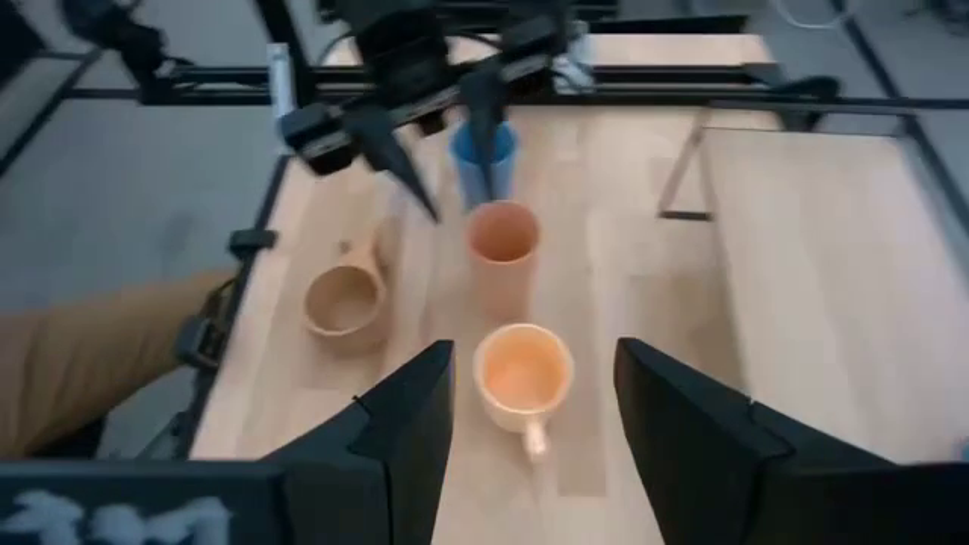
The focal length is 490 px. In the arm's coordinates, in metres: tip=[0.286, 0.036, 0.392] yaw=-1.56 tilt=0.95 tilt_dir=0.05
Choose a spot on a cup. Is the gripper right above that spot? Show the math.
Cup: at (523, 358)
Going straight down, the gripper lands at: (521, 539)
Error right in the picture ≈ 0.007 m
Error up in the picture ≈ 0.160 m
Picture right, in the arm's axes = (cos(yaw), sin(yaw)) = (cos(-1.56), sin(-1.56)) = (0.011, -1.000)
Picture up, in the arm's axes = (-sin(yaw), cos(yaw)) = (1.000, 0.011)
Move = error right · picture right + error up · picture up = 0.007 · (0.011, -1.000) + 0.160 · (1.000, 0.011) = (0.160, -0.005) m
New position = tip + move = (0.286, 0.036) + (0.160, -0.005) = (0.446, 0.031) m
Distance to move = √(0.160² + (-0.005)²) = 0.160 m
Lined up (within 0.02 m)? 0.160 ≥ 0.02, so no
